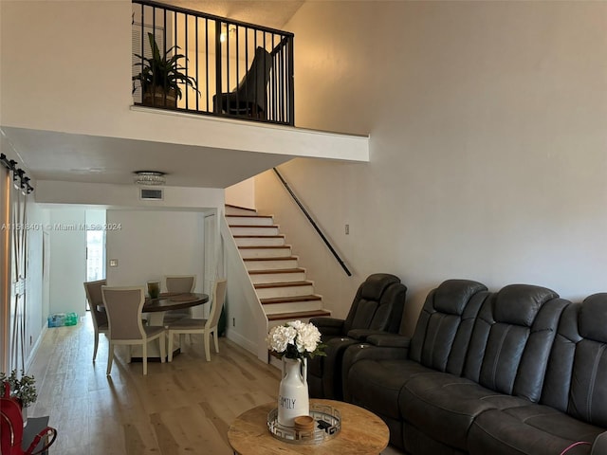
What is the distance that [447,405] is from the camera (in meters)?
2.46

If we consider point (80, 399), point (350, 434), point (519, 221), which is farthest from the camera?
point (80, 399)

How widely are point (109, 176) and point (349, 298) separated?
335cm

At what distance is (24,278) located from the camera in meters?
4.45

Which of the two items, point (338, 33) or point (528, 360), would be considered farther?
point (338, 33)

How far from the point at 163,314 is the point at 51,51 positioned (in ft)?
11.4

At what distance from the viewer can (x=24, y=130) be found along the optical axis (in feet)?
10.2

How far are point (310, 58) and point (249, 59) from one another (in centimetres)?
246

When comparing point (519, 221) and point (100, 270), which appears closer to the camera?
point (519, 221)

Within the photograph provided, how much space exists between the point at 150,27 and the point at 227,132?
13.2 feet

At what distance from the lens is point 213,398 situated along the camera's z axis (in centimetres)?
399

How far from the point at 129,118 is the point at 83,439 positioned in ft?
8.04

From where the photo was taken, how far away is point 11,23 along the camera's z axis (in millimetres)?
2998

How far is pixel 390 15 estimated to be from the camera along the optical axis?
178 inches

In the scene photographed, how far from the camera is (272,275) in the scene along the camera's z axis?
5895 millimetres

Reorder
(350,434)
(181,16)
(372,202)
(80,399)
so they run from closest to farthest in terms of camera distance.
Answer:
(350,434) → (80,399) → (372,202) → (181,16)

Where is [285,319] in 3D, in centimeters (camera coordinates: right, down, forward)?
(-21, 110, 513)

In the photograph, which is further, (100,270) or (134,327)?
(100,270)

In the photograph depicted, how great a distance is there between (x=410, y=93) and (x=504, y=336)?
8.10 ft

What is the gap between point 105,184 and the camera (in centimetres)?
611

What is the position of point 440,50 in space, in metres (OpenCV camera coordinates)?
(1.23, -1.59, 3.86)

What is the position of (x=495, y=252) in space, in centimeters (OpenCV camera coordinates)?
(149, 19, 333)

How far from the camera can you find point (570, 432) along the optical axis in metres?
2.07
